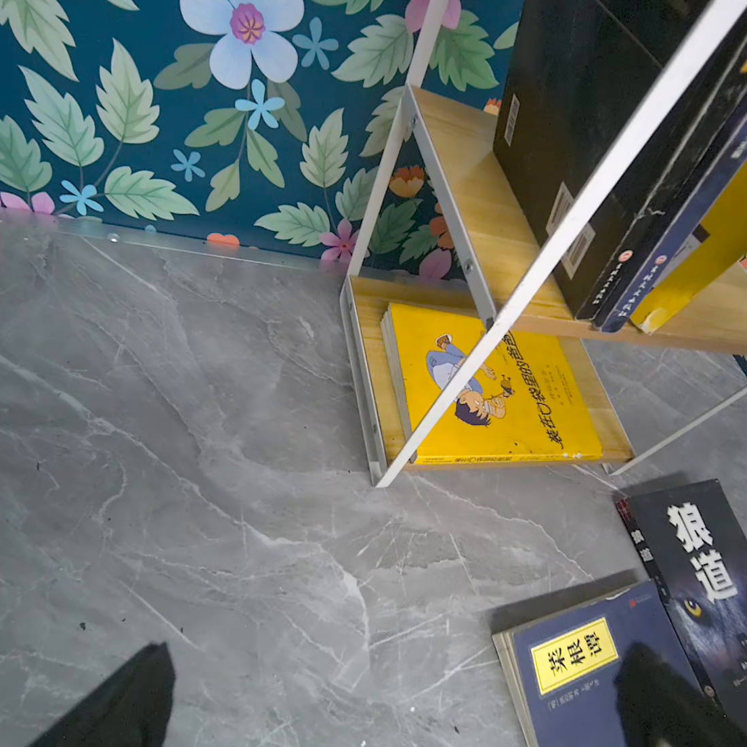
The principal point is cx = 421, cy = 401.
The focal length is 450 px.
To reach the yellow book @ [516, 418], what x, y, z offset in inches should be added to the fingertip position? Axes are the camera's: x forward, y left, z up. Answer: (13.0, -4.4, 1.8)
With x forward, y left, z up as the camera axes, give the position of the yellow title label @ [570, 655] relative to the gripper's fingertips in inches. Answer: (10.5, -5.5, -5.2)
